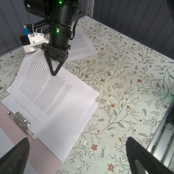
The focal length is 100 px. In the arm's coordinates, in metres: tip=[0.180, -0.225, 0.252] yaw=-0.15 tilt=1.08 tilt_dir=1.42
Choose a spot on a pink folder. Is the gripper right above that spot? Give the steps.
Pink folder: pixel (43, 155)
Going straight down, the gripper lands at: (77, 155)
Error right in the image: about -0.098 m
Error up in the image: about 0.001 m
Image right, in the arm's axes = (cos(yaw), sin(yaw)) = (cos(-0.15), sin(-0.15)) = (0.989, -0.149)
Image up, in the arm's axes = (-sin(yaw), cos(yaw)) = (0.149, 0.989)
Move = error right * image right + error up * image up = -0.098 * (0.989, -0.149) + 0.001 * (0.149, 0.989) = (-0.097, 0.016) m
Target = tip + move = (0.180, -0.225) + (-0.097, 0.016) = (0.083, -0.209) m
Distance to move = sqrt((-0.097)^2 + 0.016^2) = 0.098 m
Lined up (within 0.02 m)? 0.098 >= 0.02, so no
